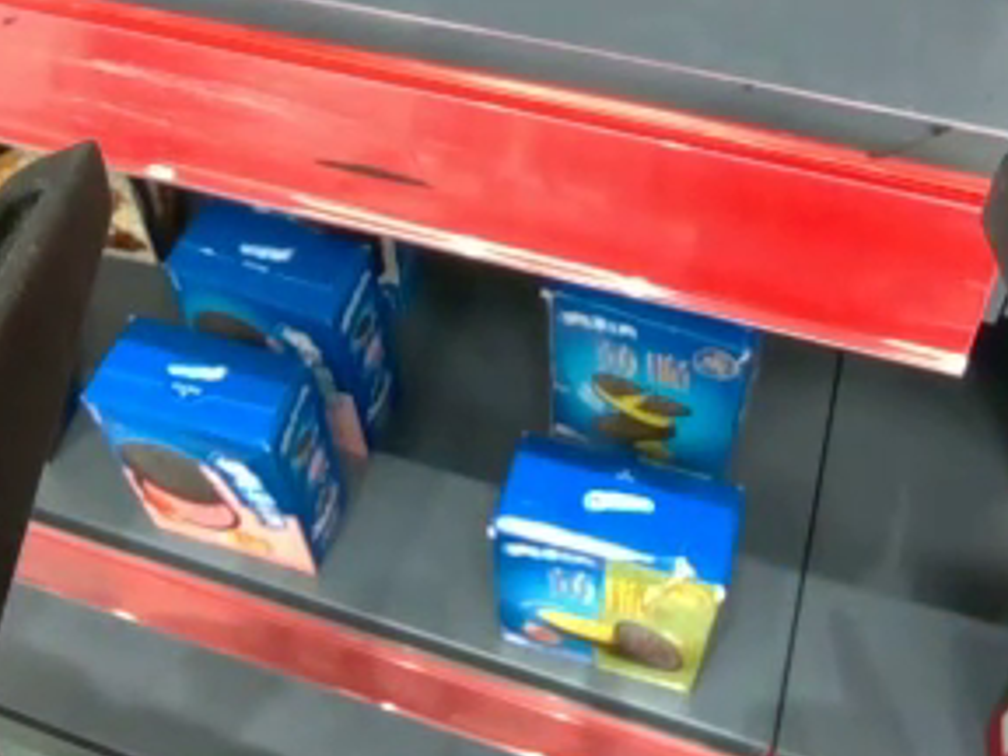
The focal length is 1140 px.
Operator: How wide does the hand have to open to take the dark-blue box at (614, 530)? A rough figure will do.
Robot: It measures about 10 cm.
